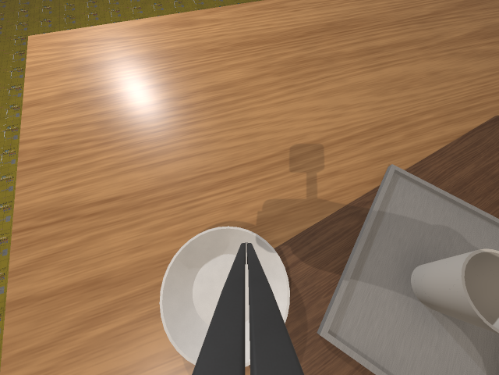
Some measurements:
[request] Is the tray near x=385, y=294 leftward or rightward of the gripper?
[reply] Hmm, right.
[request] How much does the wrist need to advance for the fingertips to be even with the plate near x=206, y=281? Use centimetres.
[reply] 8.5 cm from the fingertips.
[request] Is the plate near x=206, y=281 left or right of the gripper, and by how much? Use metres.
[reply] 0.052 m left to line up with the plate near x=206, y=281.
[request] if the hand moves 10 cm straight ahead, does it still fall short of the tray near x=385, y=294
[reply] no
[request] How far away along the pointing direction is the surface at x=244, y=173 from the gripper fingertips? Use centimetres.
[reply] 18.2 cm in the pointing direction.
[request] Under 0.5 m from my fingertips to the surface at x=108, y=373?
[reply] yes
